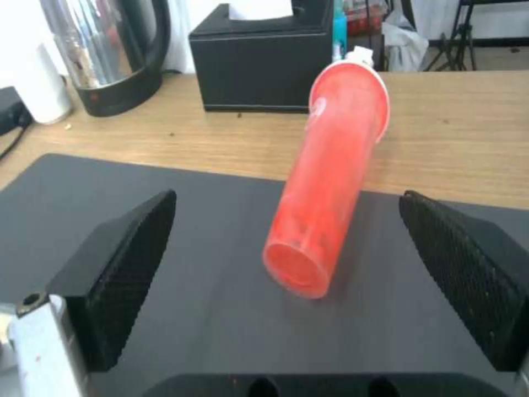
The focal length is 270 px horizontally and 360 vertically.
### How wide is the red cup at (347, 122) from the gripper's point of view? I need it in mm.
It's about 61 mm across.

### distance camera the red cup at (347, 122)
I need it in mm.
The depth is 250 mm.

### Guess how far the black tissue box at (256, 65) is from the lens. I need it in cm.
Maybe 38.4 cm.

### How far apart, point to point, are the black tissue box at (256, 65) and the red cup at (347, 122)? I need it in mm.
185 mm or so.

